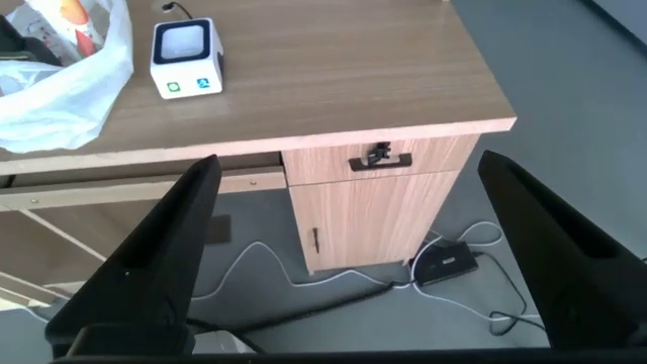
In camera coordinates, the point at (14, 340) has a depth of 90.3 cm.
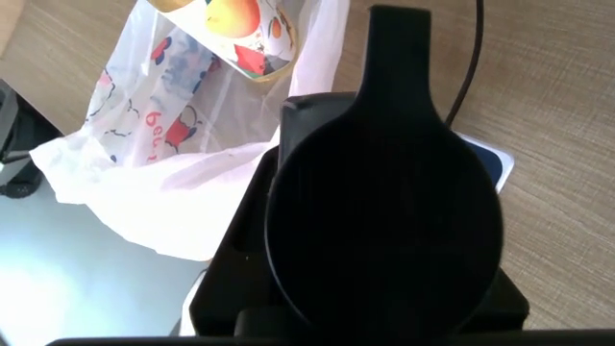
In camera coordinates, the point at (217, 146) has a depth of 34.1 cm.
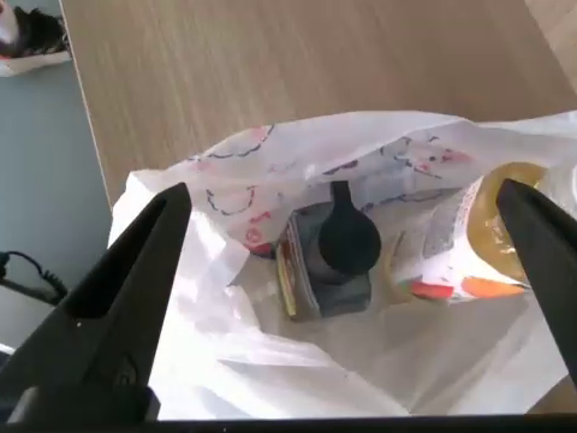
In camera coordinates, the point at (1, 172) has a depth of 90.0 cm.
